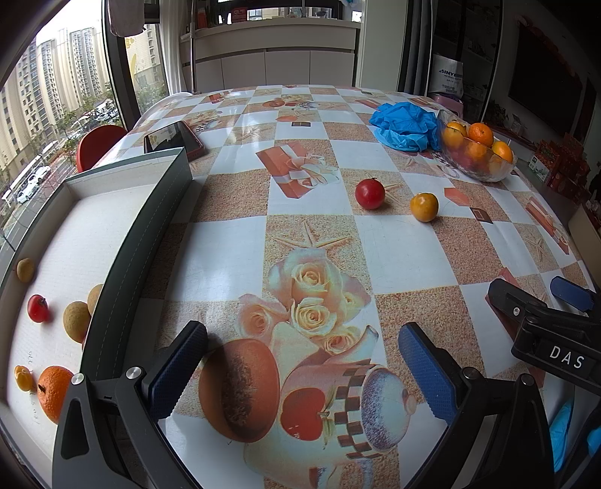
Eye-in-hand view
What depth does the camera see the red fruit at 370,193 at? 158 millimeters
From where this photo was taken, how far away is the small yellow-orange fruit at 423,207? 152 millimeters
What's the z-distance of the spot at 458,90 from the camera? 1048 millimeters
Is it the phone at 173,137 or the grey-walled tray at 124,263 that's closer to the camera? The grey-walled tray
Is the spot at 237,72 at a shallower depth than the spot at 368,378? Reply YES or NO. NO
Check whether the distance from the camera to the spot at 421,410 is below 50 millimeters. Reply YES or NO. NO
